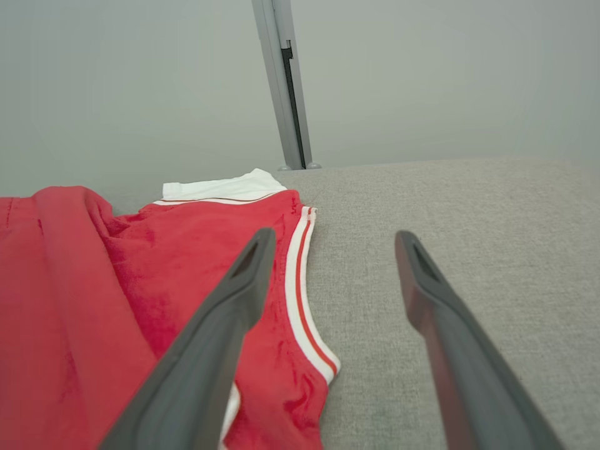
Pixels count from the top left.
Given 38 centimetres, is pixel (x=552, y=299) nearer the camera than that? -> Yes
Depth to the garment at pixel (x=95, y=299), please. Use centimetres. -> 21.3 centimetres
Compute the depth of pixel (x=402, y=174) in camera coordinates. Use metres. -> 0.364 metres
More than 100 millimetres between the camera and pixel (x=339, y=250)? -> Yes
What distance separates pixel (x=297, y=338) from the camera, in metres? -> 0.186 metres
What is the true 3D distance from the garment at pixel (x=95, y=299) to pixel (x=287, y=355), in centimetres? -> 13.2 centimetres
